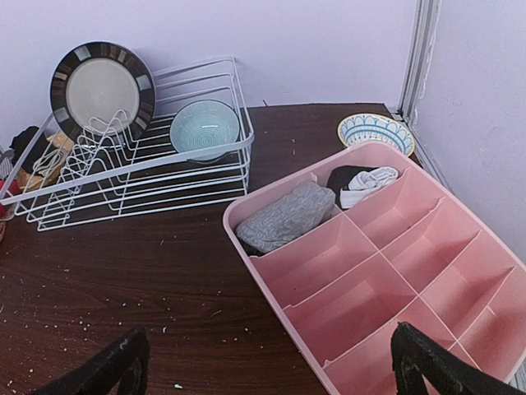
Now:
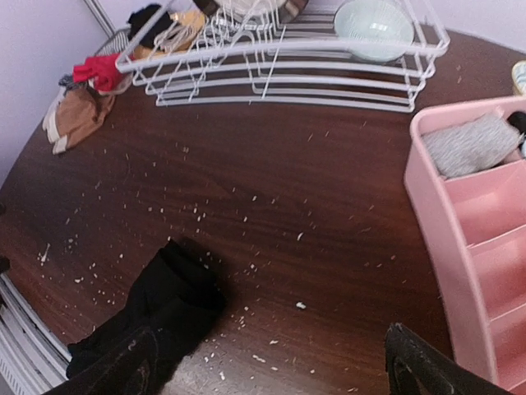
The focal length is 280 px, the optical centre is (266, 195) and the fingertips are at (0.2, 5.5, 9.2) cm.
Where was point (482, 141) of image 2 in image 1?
[293, 211]
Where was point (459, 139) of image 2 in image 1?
[270, 216]
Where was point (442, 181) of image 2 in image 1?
[255, 259]
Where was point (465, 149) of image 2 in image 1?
[278, 223]
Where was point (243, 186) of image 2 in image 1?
[114, 295]
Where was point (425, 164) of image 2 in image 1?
[237, 250]
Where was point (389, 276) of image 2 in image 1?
[248, 345]
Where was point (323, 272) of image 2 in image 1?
[189, 355]
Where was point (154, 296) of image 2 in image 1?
out of view
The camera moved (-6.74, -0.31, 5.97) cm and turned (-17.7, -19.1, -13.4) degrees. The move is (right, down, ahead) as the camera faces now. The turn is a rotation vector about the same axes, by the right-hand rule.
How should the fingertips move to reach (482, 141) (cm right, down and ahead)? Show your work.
In image 1: (293, 211)
Lens distortion: too large to triangulate
Depth by eye ~ 19.4 cm
Right of the camera ~ 19.1 cm
Down from the camera ~ -4.8 cm
From the fingertips = (right, down, depth) - fingertips = (19.1, -4.8, 19.4) - (0.2, 5.5, 9.2) = (18.9, -10.3, 10.2) cm
Between the fingers? no
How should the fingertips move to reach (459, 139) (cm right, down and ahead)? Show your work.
In image 1: (270, 216)
Lens distortion: too large to triangulate
Depth by eye ~ 20.2 cm
Right of the camera ~ 16.9 cm
Down from the camera ~ -4.9 cm
From the fingertips = (right, down, depth) - fingertips = (16.9, -4.9, 20.2) - (0.2, 5.5, 9.2) = (16.7, -10.4, 11.0) cm
Between the fingers? no
